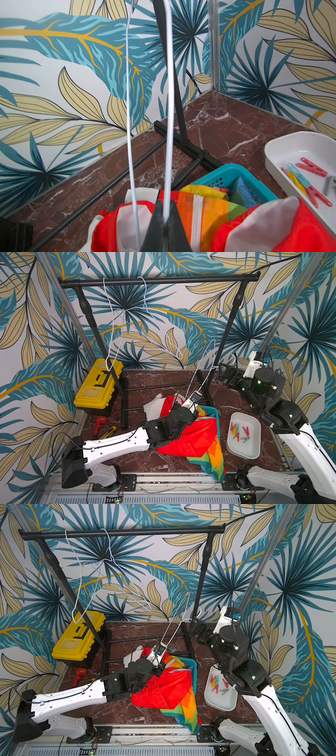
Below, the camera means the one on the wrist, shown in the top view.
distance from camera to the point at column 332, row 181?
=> I'd estimate 34.5 centimetres.
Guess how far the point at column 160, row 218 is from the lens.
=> The camera is 7.6 centimetres from the point at column 160, row 218.
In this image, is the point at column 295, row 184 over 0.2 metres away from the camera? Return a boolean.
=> True
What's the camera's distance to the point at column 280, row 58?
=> Close to 50.6 centimetres.
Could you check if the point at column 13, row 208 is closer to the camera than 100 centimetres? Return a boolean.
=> True
